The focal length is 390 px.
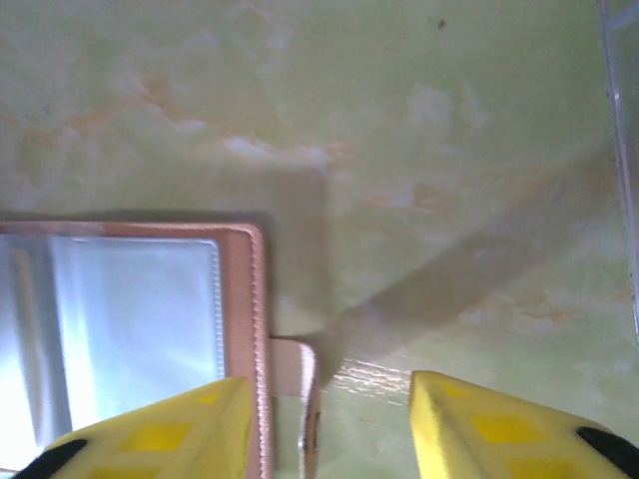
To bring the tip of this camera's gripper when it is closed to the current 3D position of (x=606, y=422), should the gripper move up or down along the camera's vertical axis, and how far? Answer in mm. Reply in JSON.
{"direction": "down", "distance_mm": 21}

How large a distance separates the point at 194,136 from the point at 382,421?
11.8cm

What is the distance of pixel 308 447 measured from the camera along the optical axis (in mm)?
138

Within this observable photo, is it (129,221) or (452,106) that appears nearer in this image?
(452,106)

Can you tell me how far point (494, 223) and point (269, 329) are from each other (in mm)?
82

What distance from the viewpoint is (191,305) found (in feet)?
0.436

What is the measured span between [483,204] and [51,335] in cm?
16.3

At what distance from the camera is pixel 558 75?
0.361 feet

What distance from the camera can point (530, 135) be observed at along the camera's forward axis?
113mm

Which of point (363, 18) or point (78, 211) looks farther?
point (78, 211)

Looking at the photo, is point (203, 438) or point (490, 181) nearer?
point (203, 438)

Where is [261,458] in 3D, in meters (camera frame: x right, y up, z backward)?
(-0.022, -0.079, -0.140)

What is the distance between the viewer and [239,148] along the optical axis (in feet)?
0.424

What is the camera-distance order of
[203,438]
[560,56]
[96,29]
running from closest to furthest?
[203,438], [560,56], [96,29]

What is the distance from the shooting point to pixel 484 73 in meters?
0.113

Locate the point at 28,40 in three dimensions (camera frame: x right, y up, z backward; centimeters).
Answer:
(-10.4, 7.1, -13.7)

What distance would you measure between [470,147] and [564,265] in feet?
0.151

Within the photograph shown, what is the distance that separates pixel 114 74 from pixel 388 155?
98 millimetres

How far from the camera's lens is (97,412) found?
14.8cm

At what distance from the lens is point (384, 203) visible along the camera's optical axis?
4.87 inches

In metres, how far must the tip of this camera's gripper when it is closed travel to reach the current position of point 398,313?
0.044

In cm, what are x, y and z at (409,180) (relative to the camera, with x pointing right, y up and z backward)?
(2.7, 1.9, -12.1)

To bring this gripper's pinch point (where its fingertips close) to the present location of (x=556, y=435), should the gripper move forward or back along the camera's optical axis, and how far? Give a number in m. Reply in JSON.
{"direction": "back", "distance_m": 0.031}

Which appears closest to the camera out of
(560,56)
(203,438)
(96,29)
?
(203,438)

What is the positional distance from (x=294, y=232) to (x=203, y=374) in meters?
0.060

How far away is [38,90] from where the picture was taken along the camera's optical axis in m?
0.139

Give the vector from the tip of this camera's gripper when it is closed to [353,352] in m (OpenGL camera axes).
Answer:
(0.009, -0.002, -0.039)
